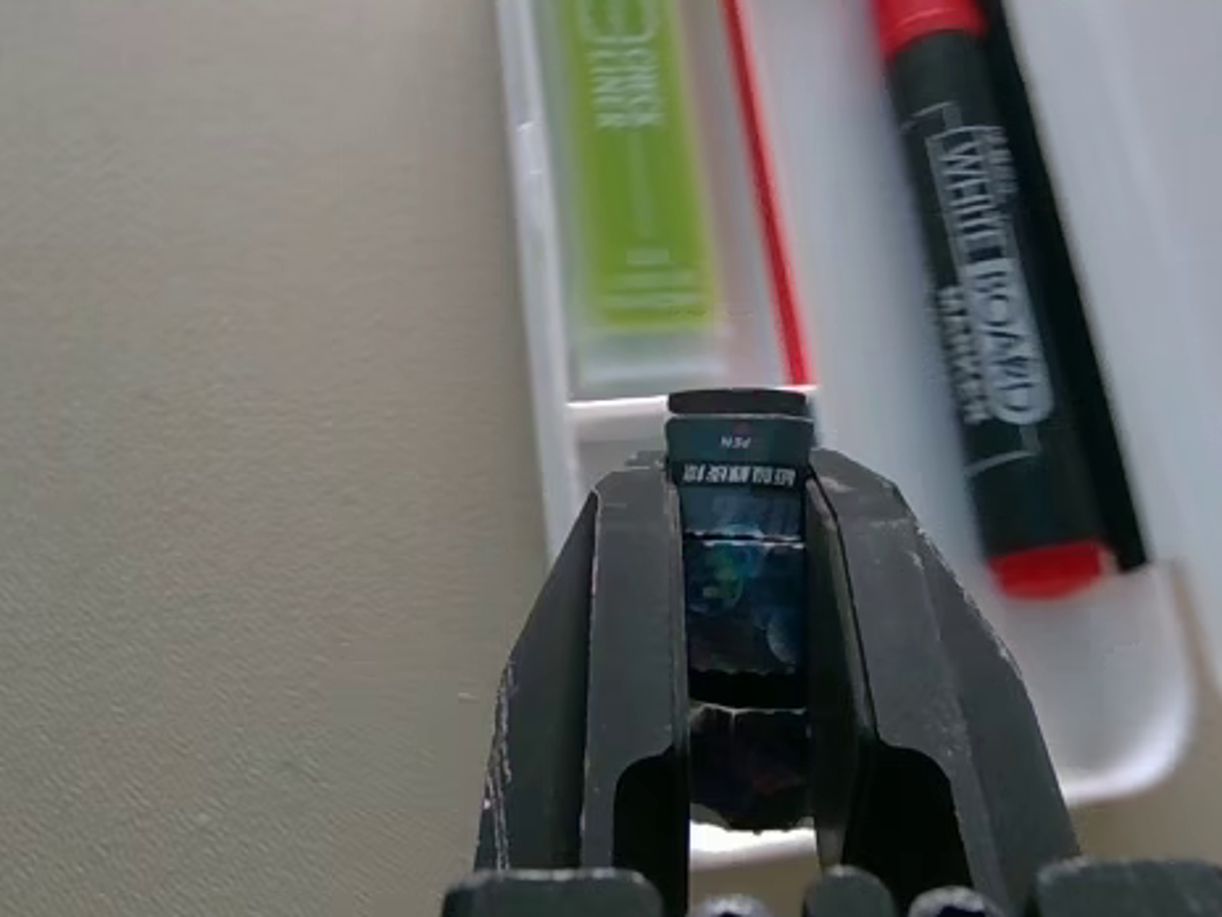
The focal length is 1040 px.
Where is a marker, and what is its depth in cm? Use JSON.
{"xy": [1028, 480], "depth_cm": 15.4}
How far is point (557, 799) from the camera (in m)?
0.074
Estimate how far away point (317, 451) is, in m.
0.158
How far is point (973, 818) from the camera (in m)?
0.072
